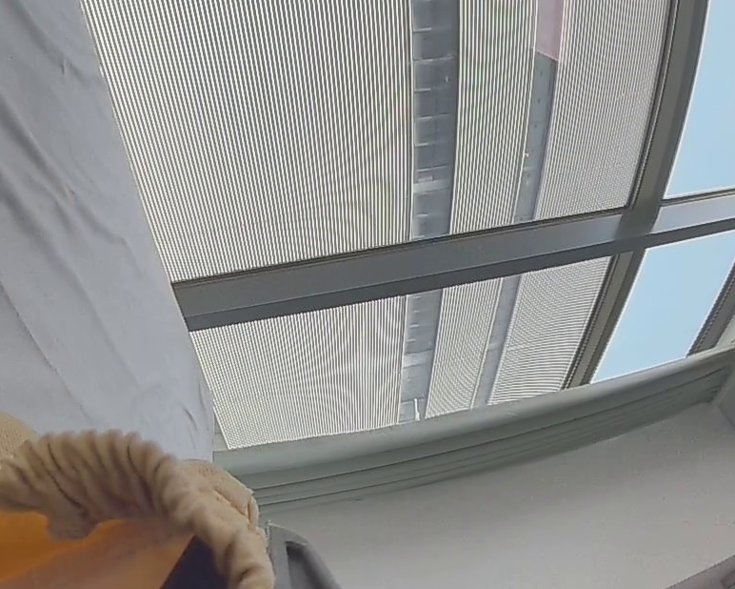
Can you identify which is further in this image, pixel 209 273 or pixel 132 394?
pixel 209 273

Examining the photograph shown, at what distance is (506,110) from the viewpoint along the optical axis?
140.0 cm

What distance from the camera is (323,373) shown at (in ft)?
5.596

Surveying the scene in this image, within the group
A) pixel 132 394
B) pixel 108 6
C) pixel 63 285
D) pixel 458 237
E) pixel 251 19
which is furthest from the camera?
pixel 458 237

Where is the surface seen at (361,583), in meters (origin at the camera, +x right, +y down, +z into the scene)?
(0.021, 1.189, 1.900)

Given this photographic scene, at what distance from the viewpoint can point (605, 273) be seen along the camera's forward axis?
75.03 inches

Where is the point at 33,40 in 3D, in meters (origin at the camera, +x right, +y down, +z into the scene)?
(-0.445, -0.359, 0.527)

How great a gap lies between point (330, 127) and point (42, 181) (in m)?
0.868

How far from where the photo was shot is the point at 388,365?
5.833 feet

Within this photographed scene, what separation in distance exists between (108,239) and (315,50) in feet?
2.290

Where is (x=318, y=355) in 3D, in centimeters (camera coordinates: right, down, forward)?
(-16.0, 20.4, 164.3)

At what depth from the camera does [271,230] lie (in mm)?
1436

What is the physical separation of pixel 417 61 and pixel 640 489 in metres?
2.168

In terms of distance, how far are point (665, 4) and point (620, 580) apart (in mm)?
2154

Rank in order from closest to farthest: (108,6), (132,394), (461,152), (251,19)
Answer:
(132,394) → (108,6) → (251,19) → (461,152)

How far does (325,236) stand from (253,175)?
313 millimetres

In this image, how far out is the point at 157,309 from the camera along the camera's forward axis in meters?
1.052

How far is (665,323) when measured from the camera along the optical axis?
2.281 metres

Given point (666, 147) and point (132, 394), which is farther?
point (666, 147)

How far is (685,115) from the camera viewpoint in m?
1.520

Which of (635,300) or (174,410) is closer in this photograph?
(174,410)

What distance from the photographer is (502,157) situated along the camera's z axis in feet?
4.933

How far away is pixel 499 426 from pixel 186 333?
4.426 feet
